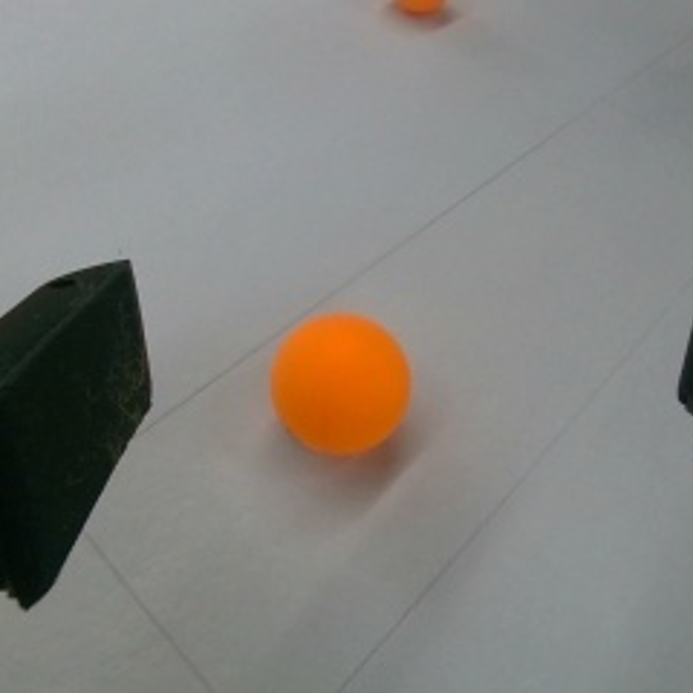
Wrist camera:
[request] please estimate depth for the orange ball at pixel [339, 379]
In centimetres, please. Roughly is fine.
[reply] 16 cm
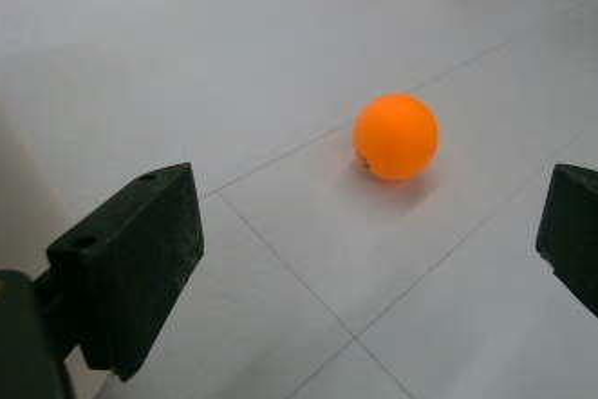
[request] please estimate depth for the orange ball
In centimetres, please. Roughly is fine.
[reply] 17 cm
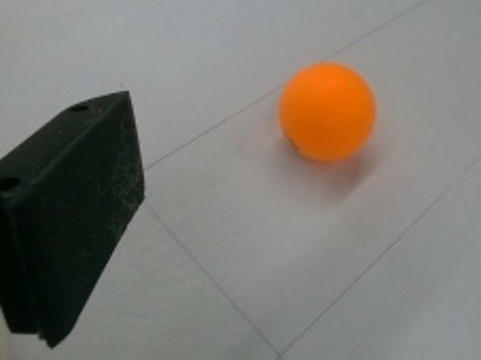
[request] please estimate depth for the orange ball
In centimetres, please. Roughly is fine.
[reply] 17 cm
